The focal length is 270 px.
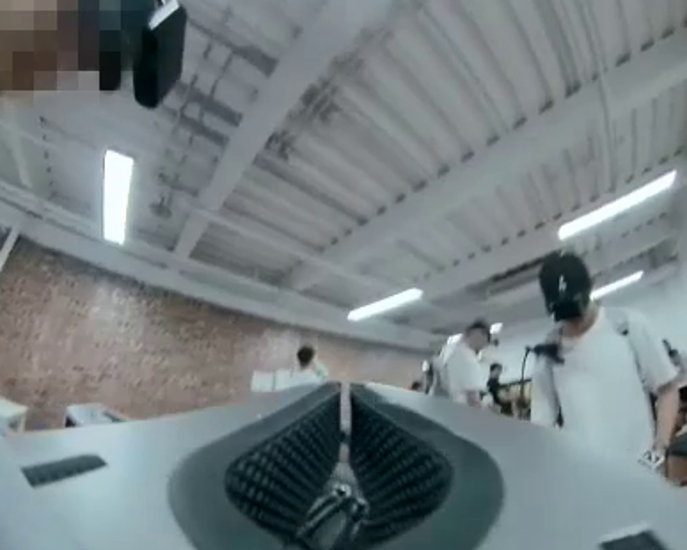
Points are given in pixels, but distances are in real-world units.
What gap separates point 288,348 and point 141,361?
6.763ft

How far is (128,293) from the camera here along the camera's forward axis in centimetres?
270.2

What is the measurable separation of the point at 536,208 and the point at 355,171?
2.167 meters

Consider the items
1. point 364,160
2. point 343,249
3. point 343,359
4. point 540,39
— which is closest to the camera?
point 540,39

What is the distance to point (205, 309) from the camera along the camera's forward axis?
3349 mm

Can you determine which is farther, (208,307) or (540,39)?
(208,307)

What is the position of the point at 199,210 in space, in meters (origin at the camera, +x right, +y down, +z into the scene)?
(-1.259, -0.548, 2.122)

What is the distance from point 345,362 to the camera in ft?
15.493

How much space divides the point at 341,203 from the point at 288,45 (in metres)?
1.528

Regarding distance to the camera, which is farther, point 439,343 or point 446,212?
point 439,343

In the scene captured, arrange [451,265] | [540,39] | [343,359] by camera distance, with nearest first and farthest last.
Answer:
[540,39], [451,265], [343,359]

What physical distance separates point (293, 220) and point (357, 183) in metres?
0.874

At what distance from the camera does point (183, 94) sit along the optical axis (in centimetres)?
146.5

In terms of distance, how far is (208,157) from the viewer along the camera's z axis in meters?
2.008

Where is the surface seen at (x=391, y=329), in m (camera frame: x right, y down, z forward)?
(0.912, 1.043, 5.060)

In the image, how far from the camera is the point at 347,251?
3016 mm

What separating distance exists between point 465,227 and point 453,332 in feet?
10.031

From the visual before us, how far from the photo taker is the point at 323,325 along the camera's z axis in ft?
14.510

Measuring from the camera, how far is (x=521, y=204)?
8.467 feet

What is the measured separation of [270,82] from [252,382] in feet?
11.481

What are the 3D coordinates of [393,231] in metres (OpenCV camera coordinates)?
(0.487, -0.422, 2.558)

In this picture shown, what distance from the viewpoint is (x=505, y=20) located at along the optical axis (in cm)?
102.9

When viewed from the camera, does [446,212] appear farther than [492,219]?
No
